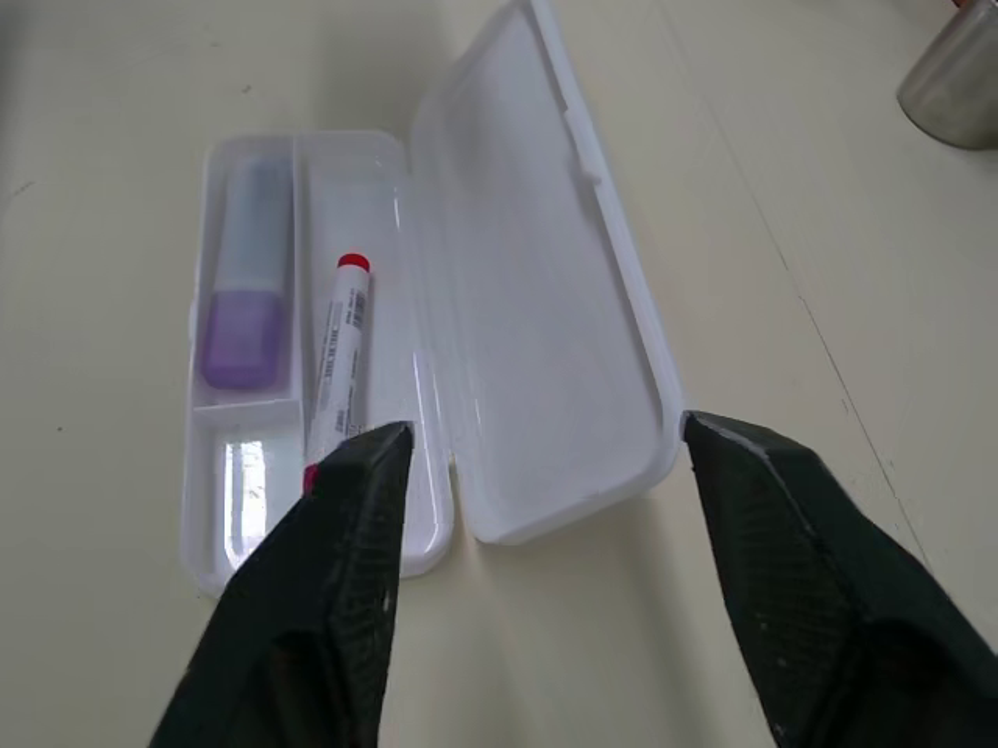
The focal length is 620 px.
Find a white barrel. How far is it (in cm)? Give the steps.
Pixel: (348, 304)
Opposite edges: (318, 368), (357, 374)
Apparent span = √((357 − 318)² + (374 − 368)²) = 39 px
Actual span ≈ 1.4 cm
Depth = focal length × actual span ÷ apparent span = 620 × 1.4 ÷ 39 = 22.3 cm
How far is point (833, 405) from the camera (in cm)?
27.2
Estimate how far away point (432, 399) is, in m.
0.237
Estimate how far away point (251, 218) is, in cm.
25.1
